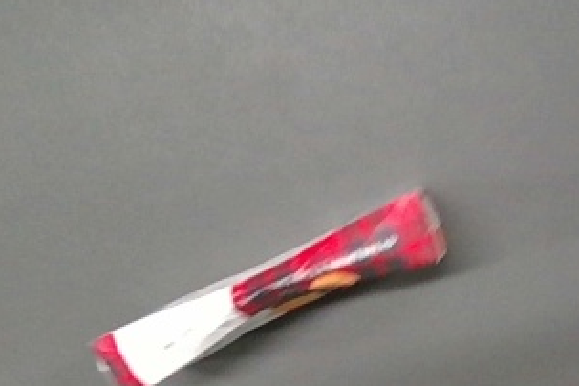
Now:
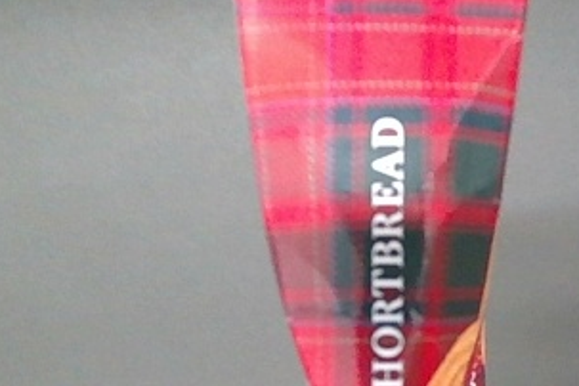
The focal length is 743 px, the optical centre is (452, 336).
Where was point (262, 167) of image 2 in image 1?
moved
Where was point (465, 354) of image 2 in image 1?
moved
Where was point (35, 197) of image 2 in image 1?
[182, 51]
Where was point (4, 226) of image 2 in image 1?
[152, 89]
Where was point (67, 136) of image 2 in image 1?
out of view
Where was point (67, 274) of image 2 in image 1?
[225, 134]
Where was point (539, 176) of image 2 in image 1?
out of view
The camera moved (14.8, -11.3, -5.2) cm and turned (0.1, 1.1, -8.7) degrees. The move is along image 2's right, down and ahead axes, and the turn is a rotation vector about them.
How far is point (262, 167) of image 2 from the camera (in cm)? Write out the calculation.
In image 1: it moved, so can't triangulate
Depth ≈ 9.9 cm
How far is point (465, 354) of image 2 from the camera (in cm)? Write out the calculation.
In image 1: it moved, so can't triangulate
Depth ≈ 10.5 cm
